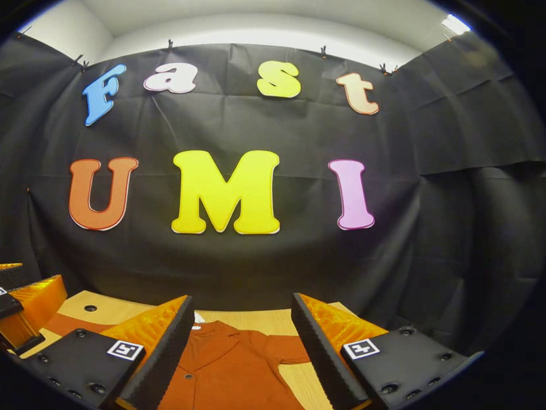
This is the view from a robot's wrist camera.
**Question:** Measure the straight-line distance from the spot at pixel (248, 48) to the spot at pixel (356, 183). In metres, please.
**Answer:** 0.645 m

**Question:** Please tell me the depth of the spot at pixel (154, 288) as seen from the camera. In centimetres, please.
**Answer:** 51.5 cm

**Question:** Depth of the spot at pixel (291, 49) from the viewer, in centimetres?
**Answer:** 57.7 cm

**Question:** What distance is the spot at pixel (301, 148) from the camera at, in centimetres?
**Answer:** 58.8 cm

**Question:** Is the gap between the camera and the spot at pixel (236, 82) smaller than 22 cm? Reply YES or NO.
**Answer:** NO

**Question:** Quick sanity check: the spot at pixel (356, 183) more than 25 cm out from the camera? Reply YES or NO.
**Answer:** YES

